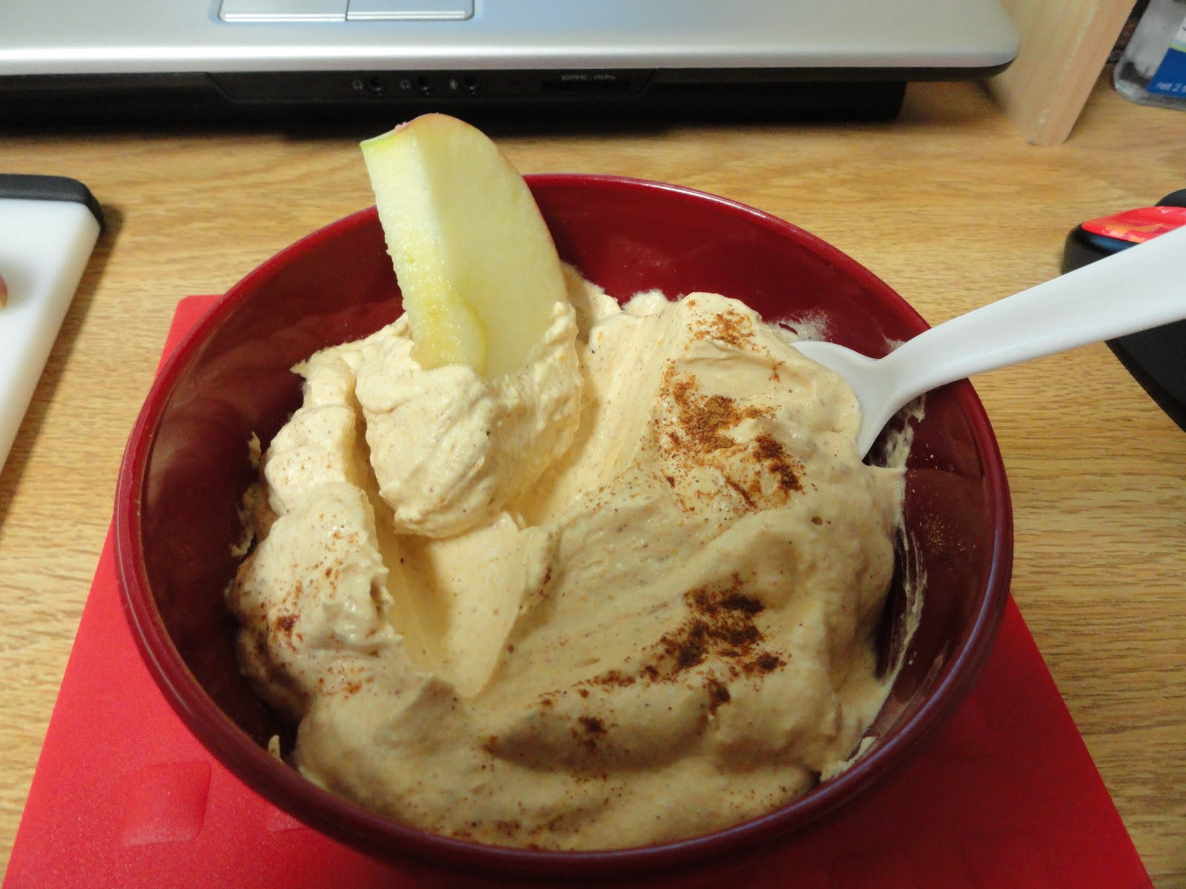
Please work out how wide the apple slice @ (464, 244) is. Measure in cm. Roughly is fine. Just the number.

3

